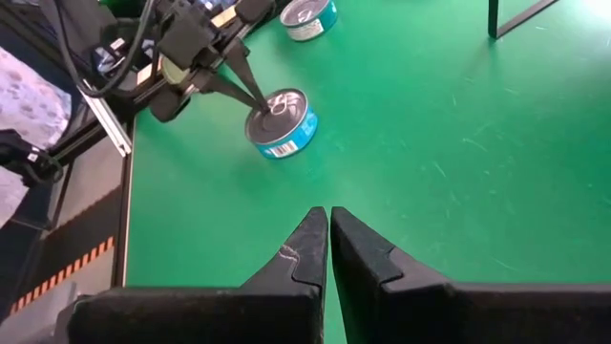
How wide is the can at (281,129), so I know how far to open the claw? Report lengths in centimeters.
8.0 centimeters or so.

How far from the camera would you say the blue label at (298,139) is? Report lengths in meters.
About 0.353 meters from the camera.

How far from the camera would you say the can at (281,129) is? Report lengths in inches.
The can at (281,129) sits about 13.9 inches away.

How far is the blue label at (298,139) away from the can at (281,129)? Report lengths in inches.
Around 0.9 inches, point to point.

